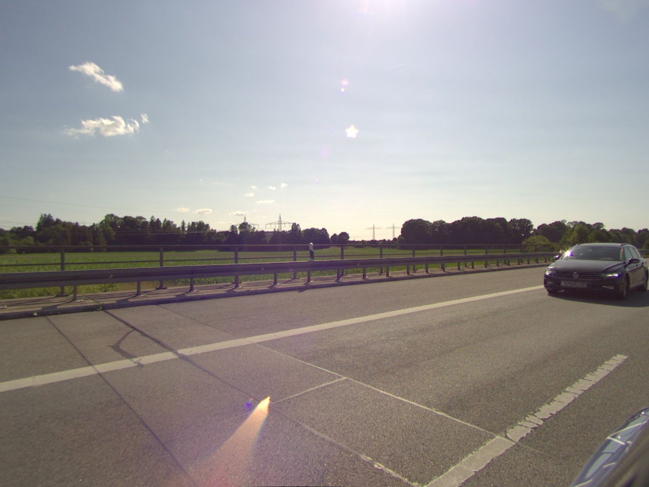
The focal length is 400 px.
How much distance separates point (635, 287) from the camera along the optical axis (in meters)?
11.5

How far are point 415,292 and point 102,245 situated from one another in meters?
8.14

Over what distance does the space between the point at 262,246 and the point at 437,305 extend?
5549 millimetres

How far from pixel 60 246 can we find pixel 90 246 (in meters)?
0.62

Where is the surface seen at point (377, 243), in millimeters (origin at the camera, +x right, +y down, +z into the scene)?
(2094, 10, 16484)

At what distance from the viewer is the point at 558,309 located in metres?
8.91

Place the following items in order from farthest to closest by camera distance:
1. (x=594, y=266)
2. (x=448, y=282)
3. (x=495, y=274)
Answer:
(x=495, y=274), (x=448, y=282), (x=594, y=266)

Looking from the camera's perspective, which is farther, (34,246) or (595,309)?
(595,309)

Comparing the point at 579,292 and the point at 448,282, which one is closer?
the point at 579,292

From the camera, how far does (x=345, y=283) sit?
1263cm

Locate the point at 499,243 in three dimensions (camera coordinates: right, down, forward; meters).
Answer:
(10.06, 0.00, 23.97)

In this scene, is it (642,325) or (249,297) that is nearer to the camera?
(642,325)

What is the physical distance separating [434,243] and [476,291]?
310 inches

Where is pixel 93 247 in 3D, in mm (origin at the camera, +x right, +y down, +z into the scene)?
(-5500, 102, 9220)

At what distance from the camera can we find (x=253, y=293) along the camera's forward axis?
10.2 metres

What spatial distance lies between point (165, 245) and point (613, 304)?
11033 mm

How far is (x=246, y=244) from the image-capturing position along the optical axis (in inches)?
480

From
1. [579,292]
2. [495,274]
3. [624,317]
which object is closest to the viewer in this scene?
[624,317]

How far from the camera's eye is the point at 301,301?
9258 mm

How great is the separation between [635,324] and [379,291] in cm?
536

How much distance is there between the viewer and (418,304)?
9.20 metres

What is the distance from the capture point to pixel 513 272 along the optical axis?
18337mm

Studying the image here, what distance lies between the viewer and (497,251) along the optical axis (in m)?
23.9
